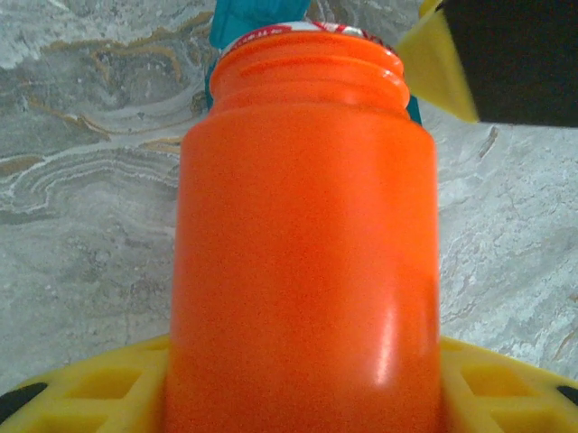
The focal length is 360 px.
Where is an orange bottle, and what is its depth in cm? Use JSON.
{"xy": [302, 244], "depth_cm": 5.4}
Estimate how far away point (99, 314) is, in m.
0.12
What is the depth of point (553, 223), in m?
0.22
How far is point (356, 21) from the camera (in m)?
0.17
